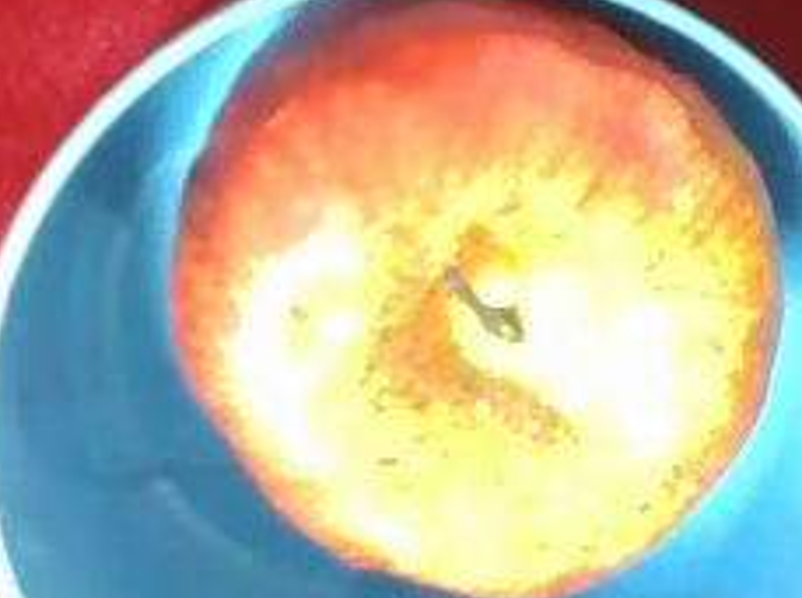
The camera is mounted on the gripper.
**Question:** How wide is the apple located at [478, 250] where the fingers would close on it?
A. 70mm
B. 125mm
C. 39mm
**Answer:** A.

**Question:** I want to know how far the apple located at [478, 250] is from the camera.
A. 123mm
B. 234mm
**Answer:** B.

